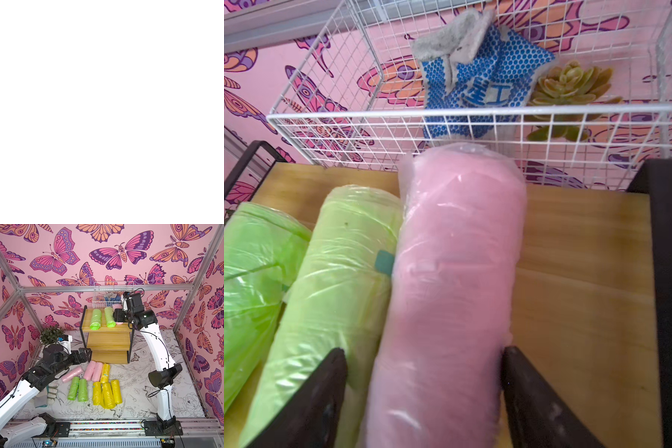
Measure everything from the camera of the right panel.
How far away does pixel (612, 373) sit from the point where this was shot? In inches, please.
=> That's 4.3 inches.
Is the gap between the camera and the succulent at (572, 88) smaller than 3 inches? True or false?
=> False.
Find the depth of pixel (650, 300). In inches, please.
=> Looks like 4.6 inches.
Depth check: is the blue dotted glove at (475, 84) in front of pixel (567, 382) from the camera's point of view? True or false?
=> False.
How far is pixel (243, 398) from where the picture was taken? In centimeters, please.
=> Maybe 13.1 centimeters.
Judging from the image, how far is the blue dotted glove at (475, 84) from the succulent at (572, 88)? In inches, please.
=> 2.9 inches
